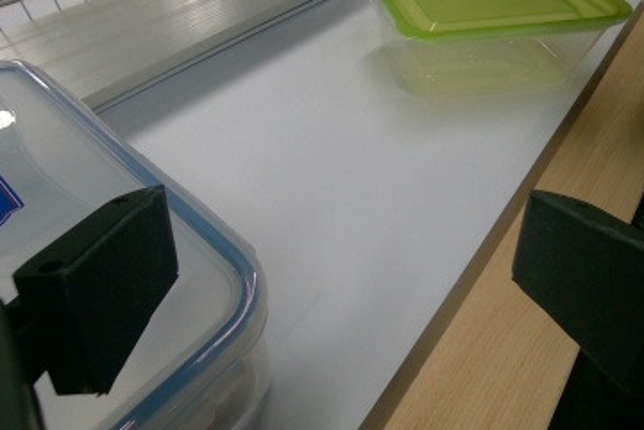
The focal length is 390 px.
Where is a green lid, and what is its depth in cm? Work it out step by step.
Location: (430, 20)
Opposite edges: (394, 20), (621, 20)
Size in the image = 621 - 394 = 227 px
Real size ≈ 14.2 cm
Depth = focal length * real size / size in the image = 390 * 14.2 / 227 = 24.4 cm
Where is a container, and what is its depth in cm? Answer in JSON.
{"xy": [437, 54], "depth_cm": 31.3}
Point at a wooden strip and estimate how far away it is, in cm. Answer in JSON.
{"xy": [487, 377], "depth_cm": 16.7}
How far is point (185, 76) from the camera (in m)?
0.296
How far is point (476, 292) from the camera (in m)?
0.192
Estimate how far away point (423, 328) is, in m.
0.165
